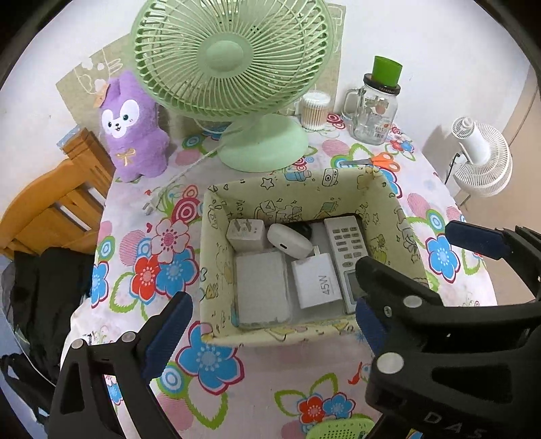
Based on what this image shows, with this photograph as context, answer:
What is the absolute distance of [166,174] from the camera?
35.1cm

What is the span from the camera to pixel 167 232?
0.290m

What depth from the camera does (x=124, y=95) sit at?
0.227 meters

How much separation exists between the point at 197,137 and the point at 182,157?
68 millimetres

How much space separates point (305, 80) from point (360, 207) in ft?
0.567

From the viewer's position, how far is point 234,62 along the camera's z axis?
5.45 inches

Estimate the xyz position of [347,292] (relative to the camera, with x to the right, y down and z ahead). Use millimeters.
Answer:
(83, 63, 213)

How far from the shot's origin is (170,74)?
0.142m

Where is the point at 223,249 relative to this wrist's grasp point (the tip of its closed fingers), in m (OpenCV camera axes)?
(-0.049, -0.021, 0.076)

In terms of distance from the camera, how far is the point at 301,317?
8.38 inches

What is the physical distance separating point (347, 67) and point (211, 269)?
484 mm

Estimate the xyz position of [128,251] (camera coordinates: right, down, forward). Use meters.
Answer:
(-0.235, 0.026, 0.281)

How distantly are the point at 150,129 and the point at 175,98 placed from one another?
0.161m

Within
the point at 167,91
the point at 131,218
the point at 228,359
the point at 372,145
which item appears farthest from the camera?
the point at 372,145

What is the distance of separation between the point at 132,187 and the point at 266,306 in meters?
0.356

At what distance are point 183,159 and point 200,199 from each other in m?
0.124

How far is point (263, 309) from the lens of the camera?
0.662 ft

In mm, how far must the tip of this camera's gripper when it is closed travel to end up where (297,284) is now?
93

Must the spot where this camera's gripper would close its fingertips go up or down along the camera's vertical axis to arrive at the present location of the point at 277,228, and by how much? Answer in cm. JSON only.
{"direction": "up", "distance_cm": 4.3}

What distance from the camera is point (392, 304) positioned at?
62mm

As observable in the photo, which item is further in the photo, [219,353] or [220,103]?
[219,353]

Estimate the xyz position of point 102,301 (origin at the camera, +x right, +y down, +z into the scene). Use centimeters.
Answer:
(-27.6, 10.6, 24.0)

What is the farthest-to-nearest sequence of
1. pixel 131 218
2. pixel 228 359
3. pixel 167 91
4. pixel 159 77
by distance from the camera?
pixel 131 218 → pixel 228 359 → pixel 167 91 → pixel 159 77

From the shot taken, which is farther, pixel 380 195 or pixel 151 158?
pixel 151 158

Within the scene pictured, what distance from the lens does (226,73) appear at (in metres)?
0.150

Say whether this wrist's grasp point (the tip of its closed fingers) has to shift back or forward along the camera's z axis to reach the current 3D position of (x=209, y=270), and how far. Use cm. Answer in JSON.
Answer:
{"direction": "forward", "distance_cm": 3.5}

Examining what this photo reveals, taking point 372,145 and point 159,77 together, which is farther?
point 372,145
